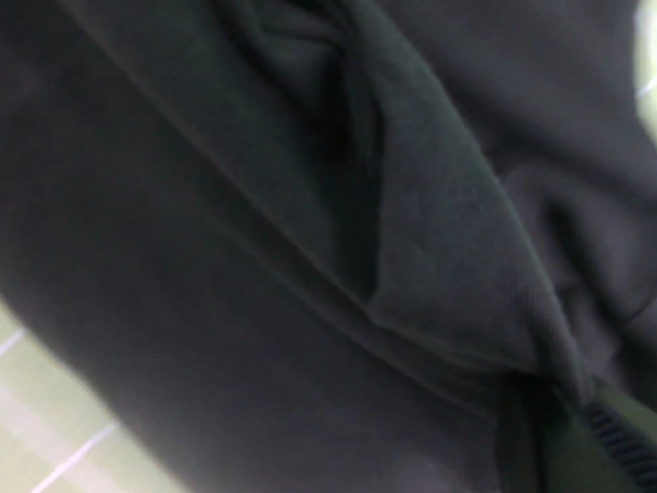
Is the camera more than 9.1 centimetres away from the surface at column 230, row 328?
yep
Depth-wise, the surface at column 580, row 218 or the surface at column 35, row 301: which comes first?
the surface at column 35, row 301
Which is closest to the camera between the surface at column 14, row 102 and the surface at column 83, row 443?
the surface at column 14, row 102
